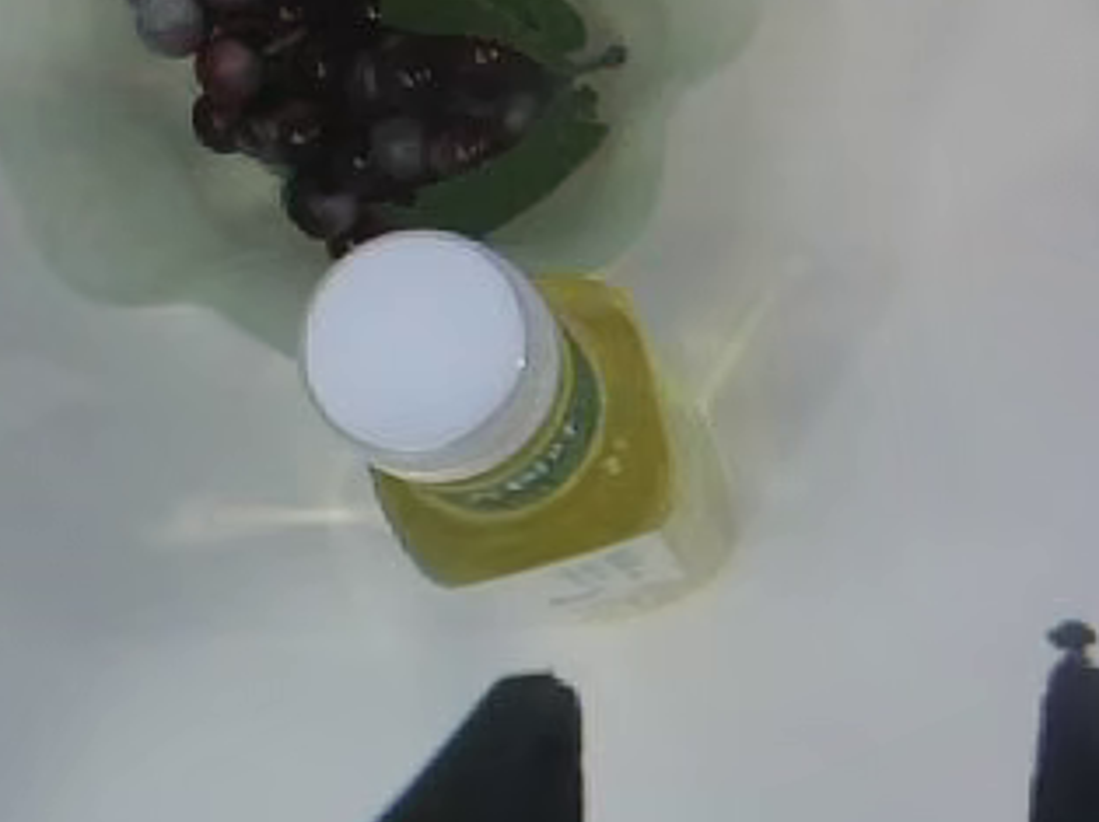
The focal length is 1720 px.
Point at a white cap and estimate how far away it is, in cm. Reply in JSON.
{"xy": [428, 348], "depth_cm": 28.1}
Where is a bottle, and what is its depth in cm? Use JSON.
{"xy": [537, 466], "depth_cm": 31.0}
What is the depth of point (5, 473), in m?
0.49
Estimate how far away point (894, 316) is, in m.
0.49
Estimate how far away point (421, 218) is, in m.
0.46
